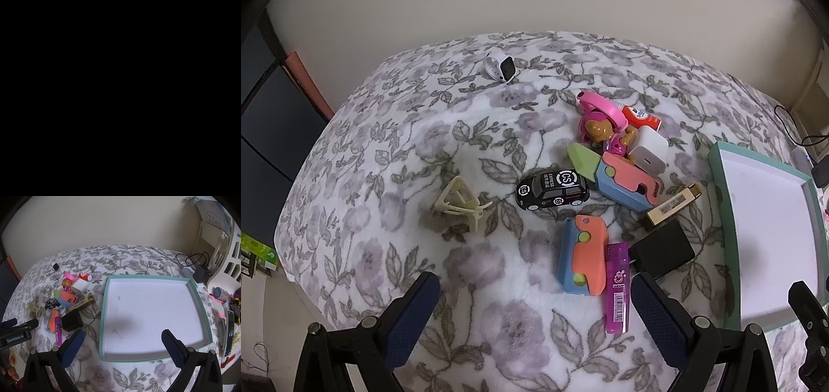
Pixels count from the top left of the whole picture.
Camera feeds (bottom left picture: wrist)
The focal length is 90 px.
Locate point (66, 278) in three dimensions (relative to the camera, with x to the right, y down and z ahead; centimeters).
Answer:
(-19.7, -8.5, 27.9)

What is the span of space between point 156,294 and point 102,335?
0.619 ft

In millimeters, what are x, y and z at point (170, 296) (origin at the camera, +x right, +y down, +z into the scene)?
(151, -18, 260)

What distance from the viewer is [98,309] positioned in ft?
0.820

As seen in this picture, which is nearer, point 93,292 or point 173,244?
point 93,292

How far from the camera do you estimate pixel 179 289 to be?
27.4 centimetres

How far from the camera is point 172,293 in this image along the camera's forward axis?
266 mm

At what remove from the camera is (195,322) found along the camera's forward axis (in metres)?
0.207

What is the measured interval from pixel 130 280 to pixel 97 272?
0.135 m

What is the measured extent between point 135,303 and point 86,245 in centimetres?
52.6

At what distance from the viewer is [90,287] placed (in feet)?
0.970

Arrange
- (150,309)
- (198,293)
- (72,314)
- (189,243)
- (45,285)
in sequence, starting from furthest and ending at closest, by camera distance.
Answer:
1. (189,243)
2. (45,285)
3. (198,293)
4. (150,309)
5. (72,314)

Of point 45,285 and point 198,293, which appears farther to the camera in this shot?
point 45,285

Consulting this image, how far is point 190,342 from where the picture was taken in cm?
18.0

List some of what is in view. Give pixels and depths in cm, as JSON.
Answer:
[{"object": "bare tray", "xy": [104, 316], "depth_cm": 21.1}]

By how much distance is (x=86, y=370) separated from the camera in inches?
6.34

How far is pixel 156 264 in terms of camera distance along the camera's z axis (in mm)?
347

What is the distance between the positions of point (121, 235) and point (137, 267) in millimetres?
284
